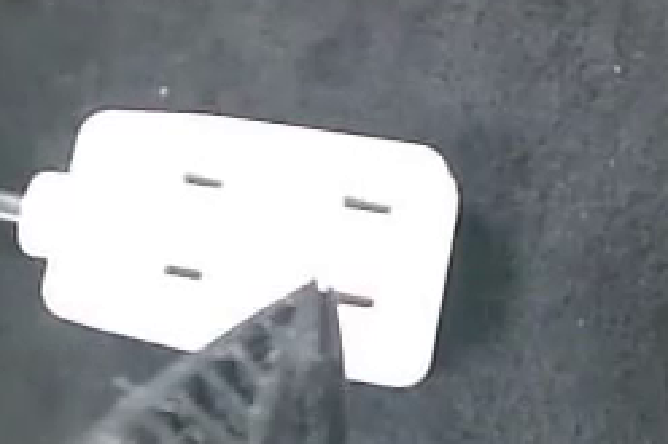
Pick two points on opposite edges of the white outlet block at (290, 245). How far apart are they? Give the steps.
Actual size ≈ 5.8 cm
Endpoints: (24, 198), (449, 273)
Size in the image = √((449 - 24)² + (273 - 198)²) = 432 px
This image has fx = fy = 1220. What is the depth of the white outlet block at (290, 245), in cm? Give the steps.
Depth = focal length · actual size / size in the image = 1220 · 5.8 / 432 = 16.4 cm
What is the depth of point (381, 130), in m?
0.17
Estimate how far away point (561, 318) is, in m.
0.16
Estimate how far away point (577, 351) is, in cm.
16.3
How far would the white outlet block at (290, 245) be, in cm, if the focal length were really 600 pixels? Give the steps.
Depth = focal length · actual size / size in the image = 600 · 5.8 / 432 = 8.1 cm
